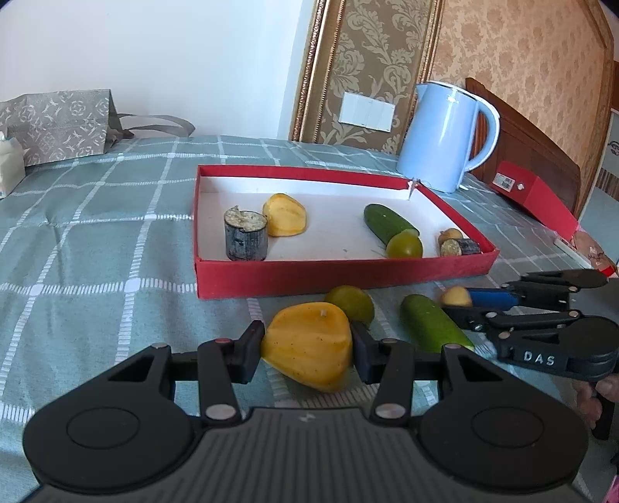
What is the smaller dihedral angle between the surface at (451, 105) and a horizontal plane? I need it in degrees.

87 degrees.

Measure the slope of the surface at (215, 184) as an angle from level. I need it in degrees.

72 degrees.

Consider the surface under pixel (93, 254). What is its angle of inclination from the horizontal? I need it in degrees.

0 degrees.

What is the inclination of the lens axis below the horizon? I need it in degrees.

33 degrees.

